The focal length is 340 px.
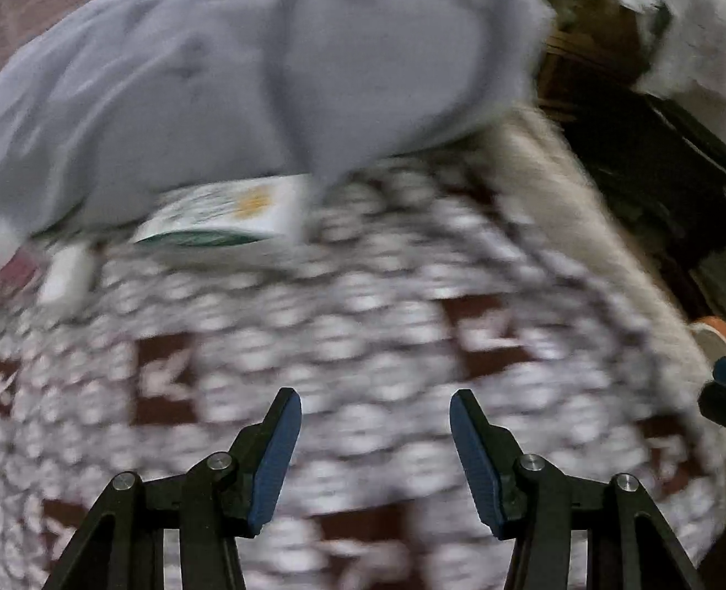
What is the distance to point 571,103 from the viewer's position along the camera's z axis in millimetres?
908

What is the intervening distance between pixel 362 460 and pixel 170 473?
0.107 m

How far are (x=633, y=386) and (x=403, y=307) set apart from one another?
0.154 metres

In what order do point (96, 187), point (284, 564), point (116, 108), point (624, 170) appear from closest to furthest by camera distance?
point (284, 564)
point (116, 108)
point (96, 187)
point (624, 170)

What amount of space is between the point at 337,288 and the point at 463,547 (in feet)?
0.515

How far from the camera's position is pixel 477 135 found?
0.763 ft

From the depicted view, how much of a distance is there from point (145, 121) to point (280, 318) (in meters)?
0.168

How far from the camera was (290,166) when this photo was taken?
0.222 m

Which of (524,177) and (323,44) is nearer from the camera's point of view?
(323,44)

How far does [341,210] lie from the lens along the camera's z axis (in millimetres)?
232

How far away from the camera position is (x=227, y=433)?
0.524 feet

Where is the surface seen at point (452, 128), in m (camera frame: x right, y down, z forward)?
(0.066, -0.127, 0.229)

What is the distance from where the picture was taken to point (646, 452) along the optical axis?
0.128 meters

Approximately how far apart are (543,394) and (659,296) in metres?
0.106

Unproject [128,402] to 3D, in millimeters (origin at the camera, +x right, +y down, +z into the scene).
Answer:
(-143, 62, 163)

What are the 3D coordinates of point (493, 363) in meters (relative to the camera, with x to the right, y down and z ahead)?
(0.071, 0.037, 0.174)

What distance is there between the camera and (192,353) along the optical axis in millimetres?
182

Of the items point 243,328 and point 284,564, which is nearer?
point 284,564

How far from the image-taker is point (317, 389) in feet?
0.563

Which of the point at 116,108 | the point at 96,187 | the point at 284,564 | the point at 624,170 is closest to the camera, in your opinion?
the point at 284,564

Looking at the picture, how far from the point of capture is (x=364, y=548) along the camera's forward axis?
0.121 metres

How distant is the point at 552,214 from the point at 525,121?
0.274 ft

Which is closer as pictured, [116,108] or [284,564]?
[284,564]
